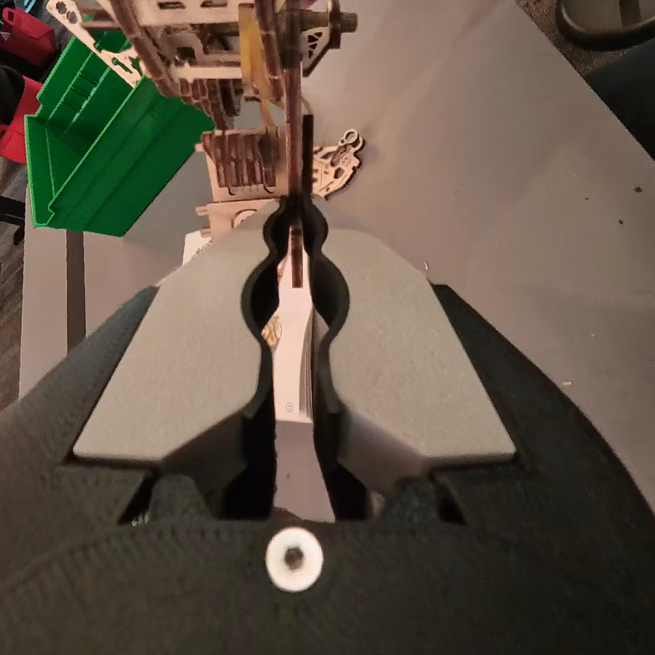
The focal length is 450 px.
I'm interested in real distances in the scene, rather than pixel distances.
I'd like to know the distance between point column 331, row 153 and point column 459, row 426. 32.5 centimeters
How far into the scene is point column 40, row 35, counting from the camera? 263.0 centimeters
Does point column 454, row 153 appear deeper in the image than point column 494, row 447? yep
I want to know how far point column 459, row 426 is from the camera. 7.3 centimeters
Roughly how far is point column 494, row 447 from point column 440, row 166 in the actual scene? 27.5 centimeters
